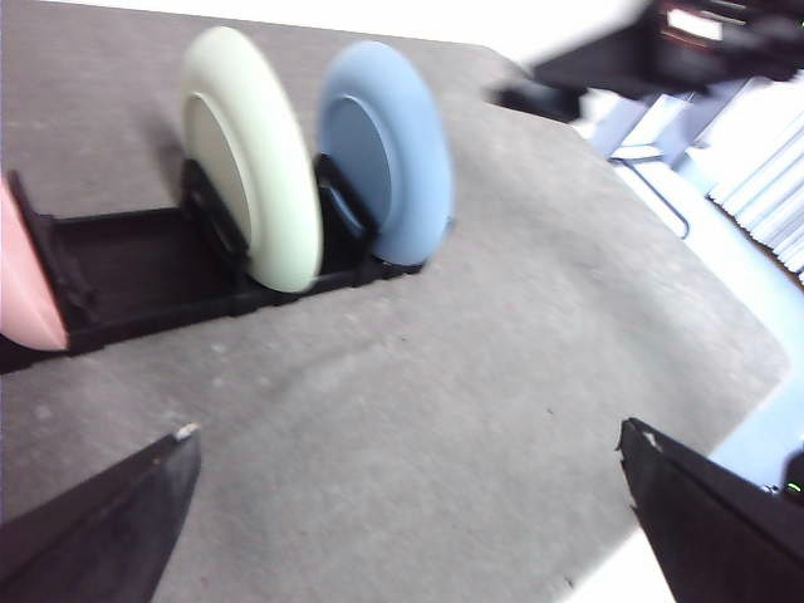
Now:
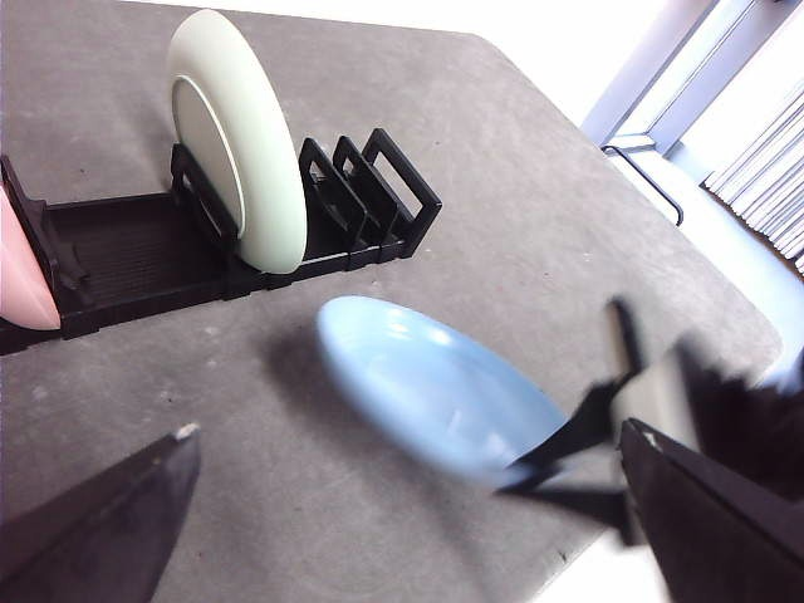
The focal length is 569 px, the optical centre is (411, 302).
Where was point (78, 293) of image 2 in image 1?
[84, 310]
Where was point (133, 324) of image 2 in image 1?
[140, 341]
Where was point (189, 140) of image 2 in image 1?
[200, 155]
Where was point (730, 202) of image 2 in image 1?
[734, 214]
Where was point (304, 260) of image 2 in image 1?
[313, 277]
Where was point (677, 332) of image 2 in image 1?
[687, 351]
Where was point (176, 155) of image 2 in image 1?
[187, 170]
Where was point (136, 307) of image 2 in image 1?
[143, 323]
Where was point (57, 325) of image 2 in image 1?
[62, 345]
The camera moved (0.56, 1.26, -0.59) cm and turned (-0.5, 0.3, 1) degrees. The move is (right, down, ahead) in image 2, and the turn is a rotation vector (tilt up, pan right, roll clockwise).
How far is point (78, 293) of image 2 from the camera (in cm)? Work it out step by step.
Same point in image 1: (84, 310)
Lens distortion: small
With the camera's turn undone = (84, 310) rotated by (0.5, -0.3, -1) degrees = (80, 311)
Shift in y = 311 - 293 = 18 px
Pixels from centre = 311 - 302 = 9 px
Depth = (focal length * move down - pixels from centre * move ahead) / shift = (569 * 1.26 - 9 * (-0.59)) / 18 = (716.94 - (-5.31)) / 18 = 722.25 / 18 = 40.1 cm
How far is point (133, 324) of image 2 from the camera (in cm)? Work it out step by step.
Same point in image 1: (140, 341)
Lens distortion: small
With the camera's turn undone = (140, 341) rotated by (0.5, -0.3, -1) degrees = (137, 341)
Shift in y = 341 - 324 = 17 px
Pixels from centre = 341 - 302 = 39 px
Depth = (focal length * move down - pixels from centre * move ahead) / shift = (569 * 1.26 - 39 * (-0.59)) / 17 = (716.94 - (-23.01)) / 17 = 739.95 / 17 = 43.5 cm
